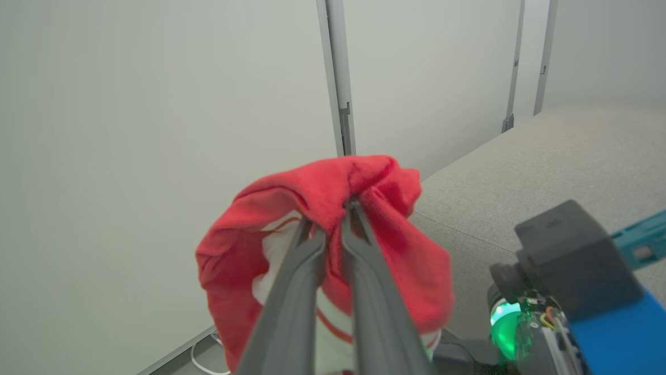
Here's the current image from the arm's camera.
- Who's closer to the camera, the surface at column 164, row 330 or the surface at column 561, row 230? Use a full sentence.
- Of the surface at column 164, row 330 and the surface at column 561, row 230, the one in front from the camera's view is the surface at column 561, row 230.
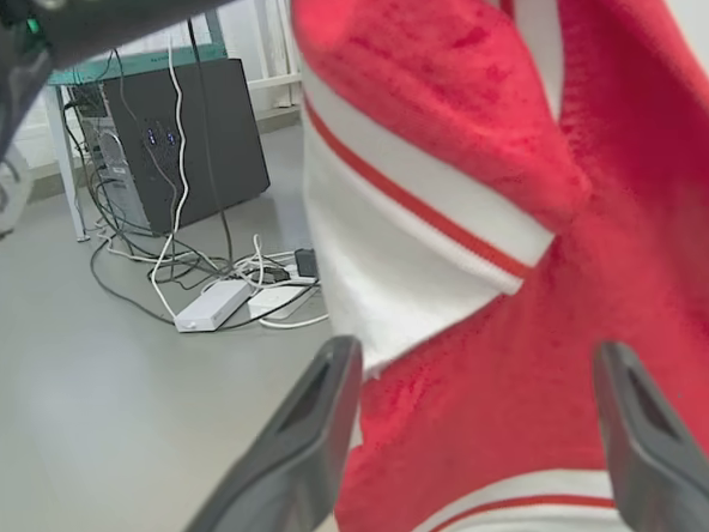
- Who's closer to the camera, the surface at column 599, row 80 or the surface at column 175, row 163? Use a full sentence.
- Of the surface at column 599, row 80 and the surface at column 175, row 163, the one in front from the camera's view is the surface at column 599, row 80.
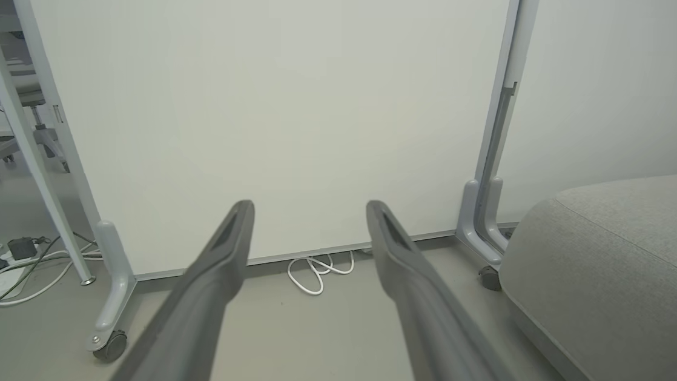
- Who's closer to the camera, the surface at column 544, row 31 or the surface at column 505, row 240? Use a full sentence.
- Of the surface at column 544, row 31 and the surface at column 505, row 240, the one in front from the camera's view is the surface at column 544, row 31.
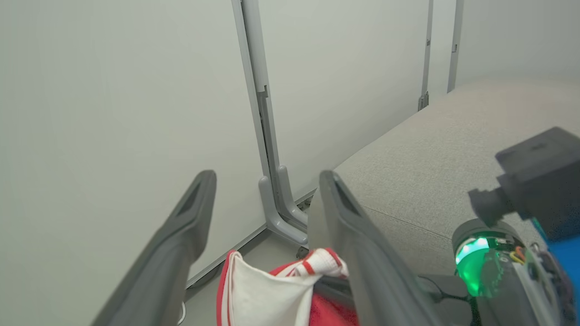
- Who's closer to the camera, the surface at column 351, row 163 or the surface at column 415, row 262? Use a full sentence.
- Of the surface at column 351, row 163 and the surface at column 415, row 262, the one in front from the camera's view is the surface at column 415, row 262.
